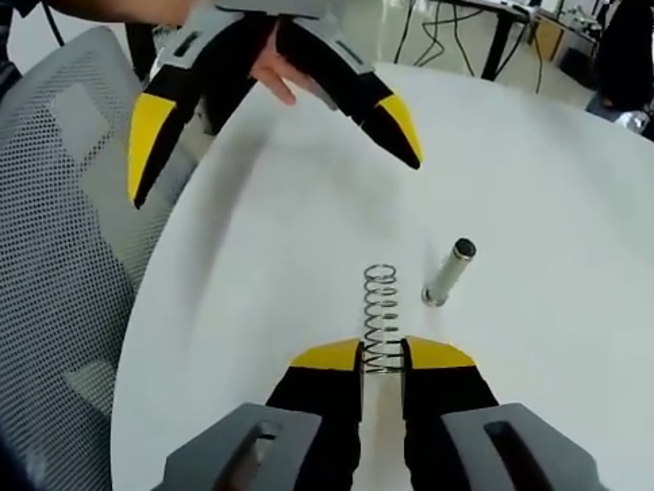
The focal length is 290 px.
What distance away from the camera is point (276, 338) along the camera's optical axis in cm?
16.1

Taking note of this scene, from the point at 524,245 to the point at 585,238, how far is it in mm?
85

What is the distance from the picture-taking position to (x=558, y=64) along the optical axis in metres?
2.521

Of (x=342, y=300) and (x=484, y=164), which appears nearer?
(x=342, y=300)

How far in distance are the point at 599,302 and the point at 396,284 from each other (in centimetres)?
17.9

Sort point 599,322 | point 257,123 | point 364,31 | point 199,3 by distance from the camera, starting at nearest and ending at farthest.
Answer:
point 199,3
point 599,322
point 257,123
point 364,31

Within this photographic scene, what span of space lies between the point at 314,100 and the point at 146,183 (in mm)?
261

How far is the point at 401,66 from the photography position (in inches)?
15.08

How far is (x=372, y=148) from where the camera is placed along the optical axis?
10.09 inches

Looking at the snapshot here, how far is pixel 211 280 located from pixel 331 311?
8.3 centimetres

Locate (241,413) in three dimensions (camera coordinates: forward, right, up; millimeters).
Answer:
(60, -23, -41)

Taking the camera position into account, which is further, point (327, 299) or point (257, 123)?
point (257, 123)

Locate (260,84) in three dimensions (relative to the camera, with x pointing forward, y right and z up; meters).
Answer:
(0.344, -0.100, 0.216)

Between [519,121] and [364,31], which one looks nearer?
[519,121]

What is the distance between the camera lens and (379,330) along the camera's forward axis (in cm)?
16.1

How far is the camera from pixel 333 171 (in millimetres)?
239

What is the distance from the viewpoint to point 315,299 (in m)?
0.175

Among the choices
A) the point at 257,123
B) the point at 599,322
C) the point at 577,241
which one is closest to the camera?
the point at 599,322

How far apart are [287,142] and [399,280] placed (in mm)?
171

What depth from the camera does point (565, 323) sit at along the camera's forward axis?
5.83 inches

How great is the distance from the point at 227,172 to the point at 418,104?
23.6 cm

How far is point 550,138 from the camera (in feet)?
0.921

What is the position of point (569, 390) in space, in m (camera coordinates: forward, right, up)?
(0.121, 0.153, -0.105)
